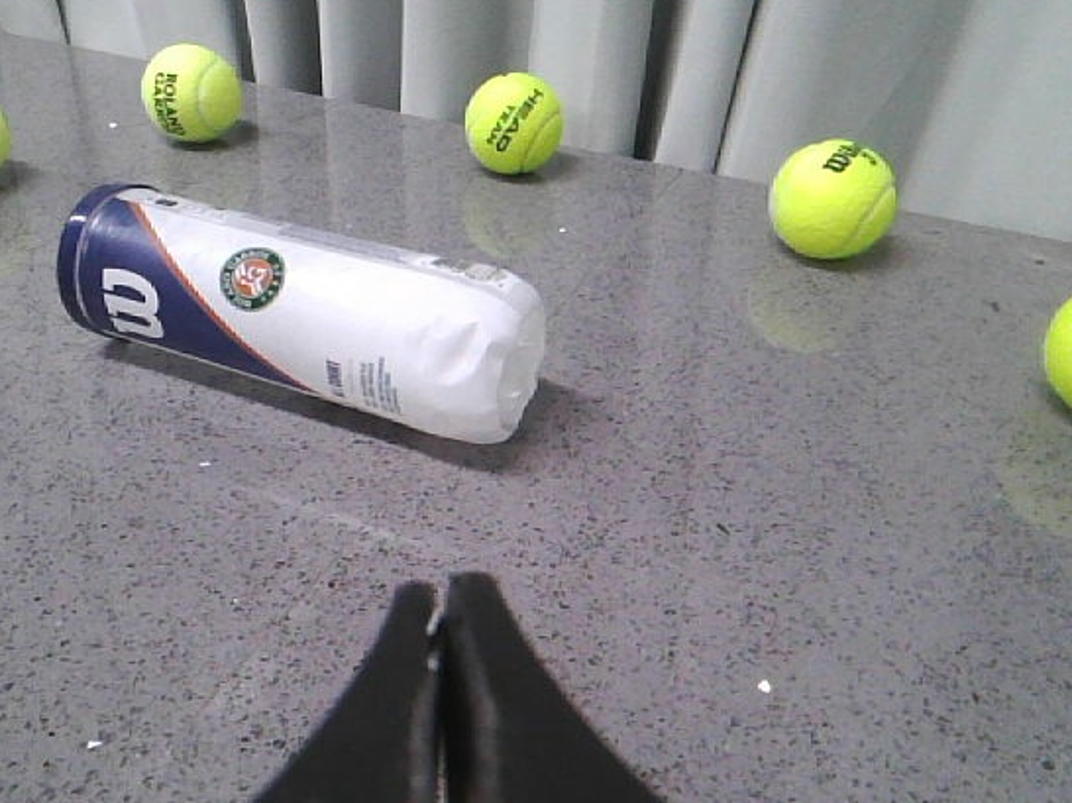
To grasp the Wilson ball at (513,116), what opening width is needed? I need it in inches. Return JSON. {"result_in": 2.5}
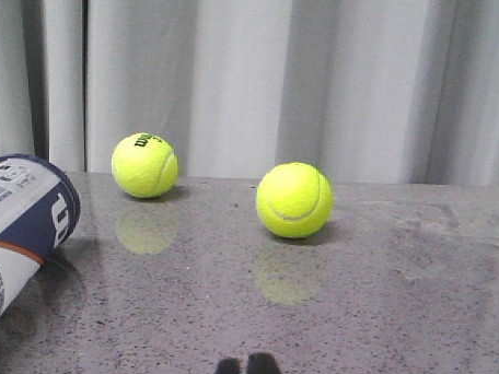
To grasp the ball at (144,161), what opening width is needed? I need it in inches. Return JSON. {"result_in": 2.6}
